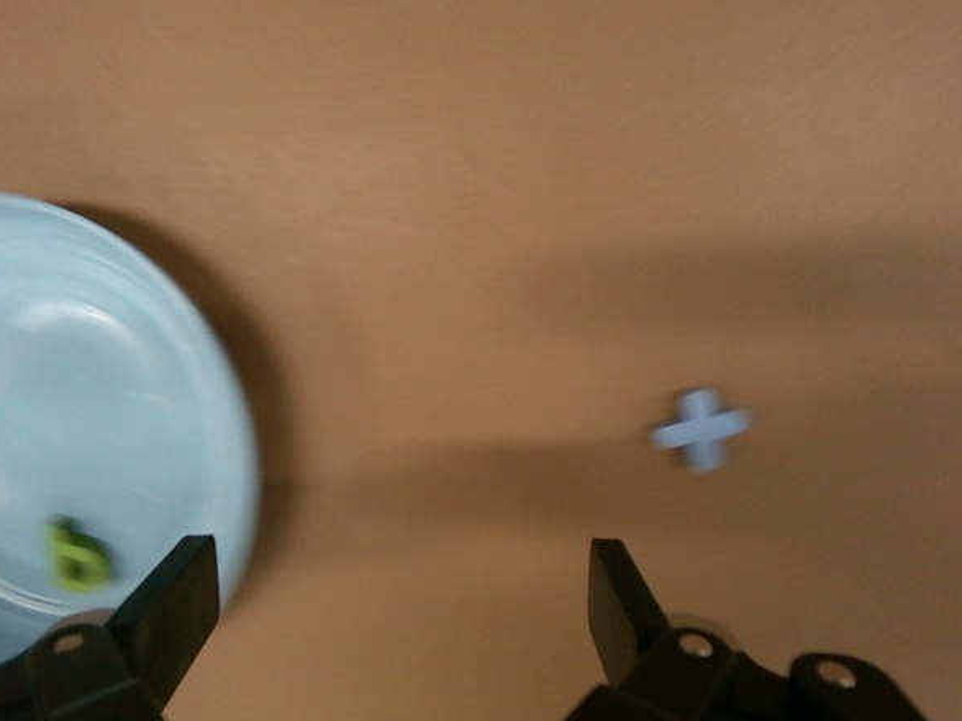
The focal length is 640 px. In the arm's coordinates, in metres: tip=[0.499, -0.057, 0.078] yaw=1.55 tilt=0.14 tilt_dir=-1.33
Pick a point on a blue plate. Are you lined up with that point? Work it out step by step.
Blue plate: pixel (82, 426)
Where the gripper would land: (445, 466)
Gap right in the image ≈ -0.151 m
Gap up in the image ≈ 0.014 m
Image right, in the arm's axes = (cos(yaw), sin(yaw)) = (cos(1.55), sin(1.55)) = (0.021, 1.000)
Image up, in the arm's axes = (-sin(yaw), cos(yaw)) = (-1.000, 0.021)
Move = gap right × image right + gap up × image up = -0.151 × (0.021, 1.000) + 0.014 × (-1.000, 0.021) = (-0.017, -0.151) m
Target = tip + move = (0.499, -0.057) + (-0.017, -0.151) = (0.482, -0.208) m
Length of the move = √((-0.017)² + (-0.151)²) = 0.152 m
Lined up (within 0.02 m)? 0.152 ≥ 0.02, so no
